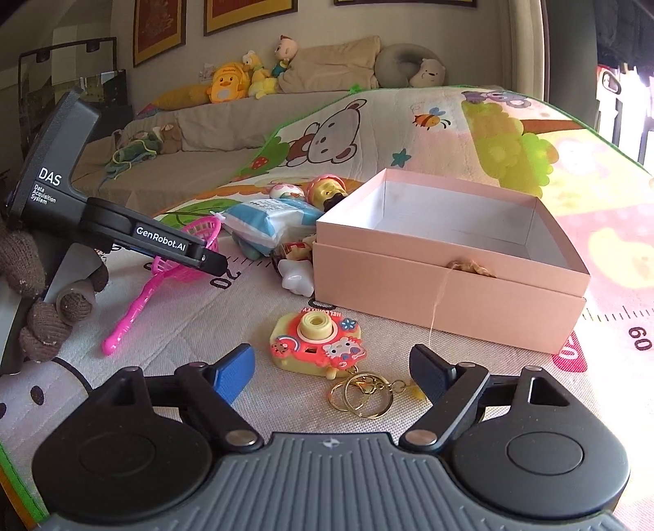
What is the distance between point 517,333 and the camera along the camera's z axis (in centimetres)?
18.1

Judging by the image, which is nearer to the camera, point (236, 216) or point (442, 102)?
point (236, 216)

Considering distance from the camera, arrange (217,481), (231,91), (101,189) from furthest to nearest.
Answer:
(231,91), (101,189), (217,481)

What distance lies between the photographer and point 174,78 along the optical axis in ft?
5.405

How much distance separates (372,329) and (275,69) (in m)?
1.586

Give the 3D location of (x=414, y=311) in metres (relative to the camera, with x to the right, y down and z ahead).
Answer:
(0.059, 0.025, 0.214)

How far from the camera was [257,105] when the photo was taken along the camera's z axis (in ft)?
4.313

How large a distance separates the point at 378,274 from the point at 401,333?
0.150ft

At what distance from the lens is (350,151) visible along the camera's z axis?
2.221 ft

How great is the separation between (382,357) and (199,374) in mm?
136

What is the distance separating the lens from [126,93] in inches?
72.54

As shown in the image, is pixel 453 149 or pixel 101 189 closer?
pixel 453 149

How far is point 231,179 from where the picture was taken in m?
0.904

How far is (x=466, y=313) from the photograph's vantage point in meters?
0.194

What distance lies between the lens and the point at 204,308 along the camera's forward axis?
239mm

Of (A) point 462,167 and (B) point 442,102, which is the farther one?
(B) point 442,102

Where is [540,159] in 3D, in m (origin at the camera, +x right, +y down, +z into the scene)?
(0.355, -0.198, 0.401)

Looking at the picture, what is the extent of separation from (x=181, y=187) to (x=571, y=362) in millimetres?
1093

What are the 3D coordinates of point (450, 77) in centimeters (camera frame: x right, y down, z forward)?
(53.8, -90.2, 109.3)

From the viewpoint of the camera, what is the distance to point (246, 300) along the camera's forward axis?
0.248 m

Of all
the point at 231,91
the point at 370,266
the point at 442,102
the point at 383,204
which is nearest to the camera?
the point at 370,266

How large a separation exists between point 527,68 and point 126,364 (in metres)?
1.051

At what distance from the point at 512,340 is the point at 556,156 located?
0.410m
